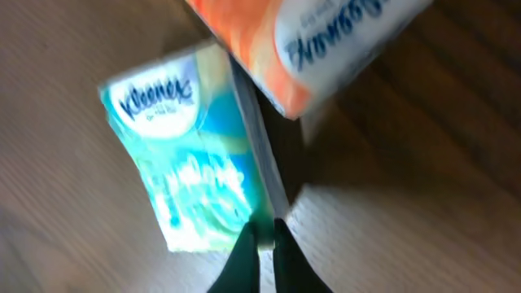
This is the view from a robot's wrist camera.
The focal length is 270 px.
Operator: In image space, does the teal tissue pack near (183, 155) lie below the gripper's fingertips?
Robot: no
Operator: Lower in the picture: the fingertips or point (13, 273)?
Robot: point (13, 273)
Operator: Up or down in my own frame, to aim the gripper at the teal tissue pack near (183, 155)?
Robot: up
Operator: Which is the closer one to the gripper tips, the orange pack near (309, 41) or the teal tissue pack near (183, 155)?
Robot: the teal tissue pack
